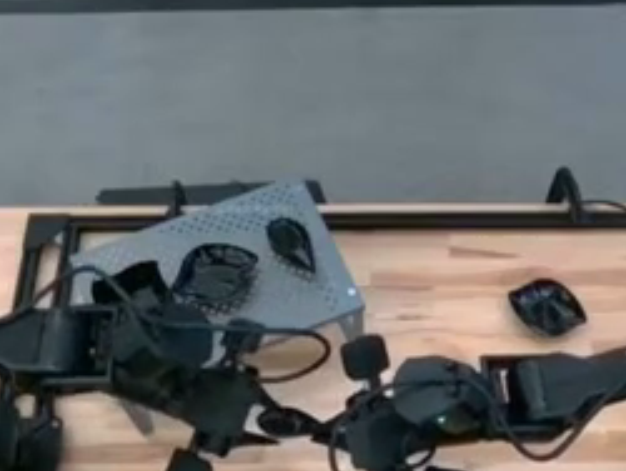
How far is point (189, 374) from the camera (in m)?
0.768
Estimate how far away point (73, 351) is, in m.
0.706
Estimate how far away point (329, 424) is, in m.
0.846
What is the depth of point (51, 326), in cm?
70.8
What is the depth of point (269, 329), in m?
0.809
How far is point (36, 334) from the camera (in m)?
0.702
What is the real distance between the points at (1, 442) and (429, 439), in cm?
49.0
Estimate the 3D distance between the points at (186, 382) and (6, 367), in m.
0.162
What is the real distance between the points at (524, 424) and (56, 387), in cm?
42.0
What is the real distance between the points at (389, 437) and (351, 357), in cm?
9.0
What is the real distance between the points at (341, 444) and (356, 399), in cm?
5.9
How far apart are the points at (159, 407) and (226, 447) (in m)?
0.081
